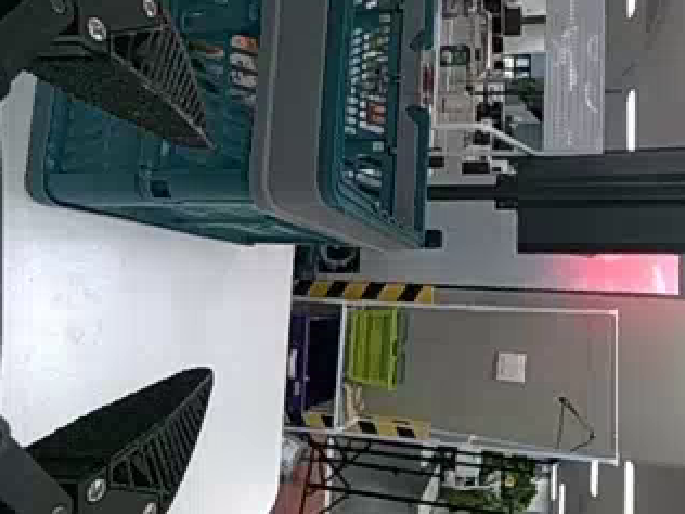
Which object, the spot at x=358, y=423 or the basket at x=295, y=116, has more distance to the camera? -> Farther: the spot at x=358, y=423
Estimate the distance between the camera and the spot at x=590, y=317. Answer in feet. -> Close to 6.5 feet.
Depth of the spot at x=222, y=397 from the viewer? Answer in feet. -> Estimated at 2.0 feet.
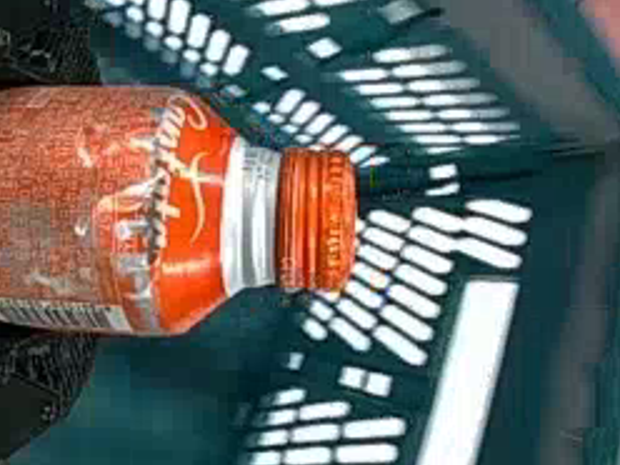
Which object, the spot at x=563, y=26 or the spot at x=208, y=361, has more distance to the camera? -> Farther: the spot at x=208, y=361
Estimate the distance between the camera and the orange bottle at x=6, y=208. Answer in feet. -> Close to 0.4 feet.
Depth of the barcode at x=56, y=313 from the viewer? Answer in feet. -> Estimated at 0.5 feet.
